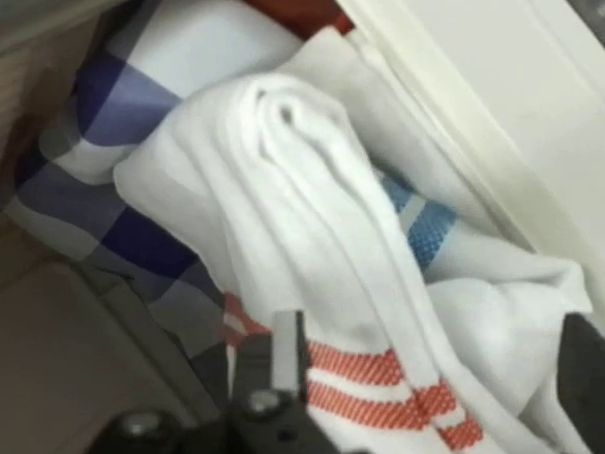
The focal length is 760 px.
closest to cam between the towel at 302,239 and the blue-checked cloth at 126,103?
The towel
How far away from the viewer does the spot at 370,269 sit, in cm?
18.7 centimetres
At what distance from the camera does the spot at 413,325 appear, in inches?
7.3 inches
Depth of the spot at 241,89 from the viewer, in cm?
20.0 centimetres
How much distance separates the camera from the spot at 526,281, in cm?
19.9 centimetres
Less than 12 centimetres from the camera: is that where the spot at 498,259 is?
No
